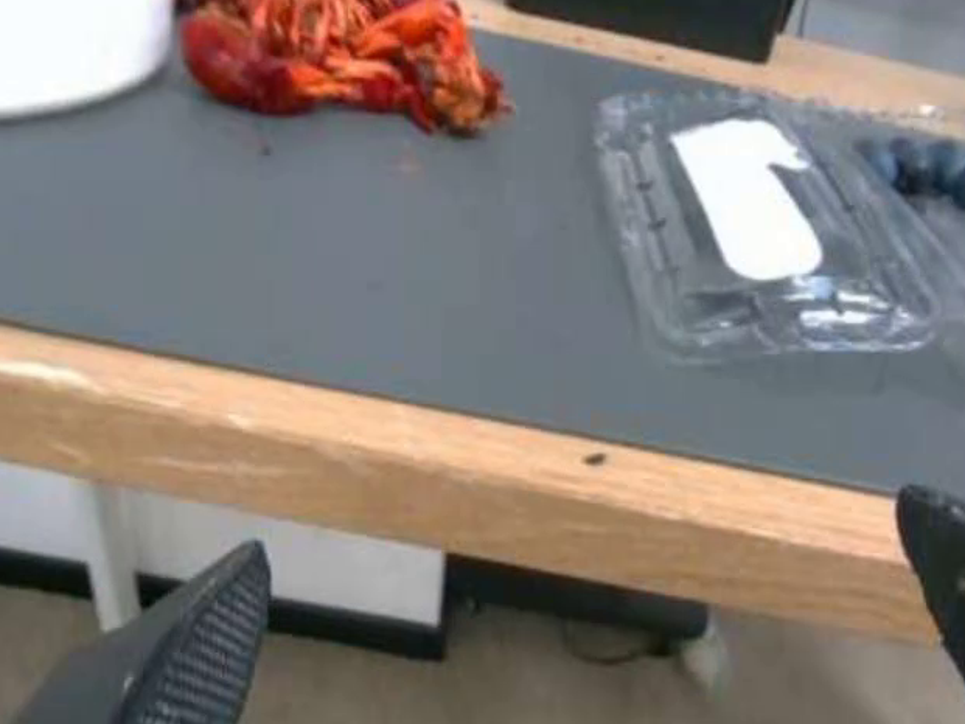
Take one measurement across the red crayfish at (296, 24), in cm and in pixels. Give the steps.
Physical size ≈ 12.9 cm
Opposite edges: (190, 13), (471, 43)
Apparent size = √((471 - 190)² + (43 - 13)²) = 283 px
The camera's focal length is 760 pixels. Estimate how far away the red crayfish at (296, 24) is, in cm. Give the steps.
Depth = focal length × physical size / apparent size = 760 × 12.9 / 283 = 34.6 cm
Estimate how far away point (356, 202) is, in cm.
29.4
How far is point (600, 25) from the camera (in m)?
0.62
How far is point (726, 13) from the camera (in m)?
0.61
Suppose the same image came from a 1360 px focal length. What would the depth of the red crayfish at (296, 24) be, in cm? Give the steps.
Depth = focal length × physical size / apparent size = 1360 × 12.9 / 283 = 62.0 cm
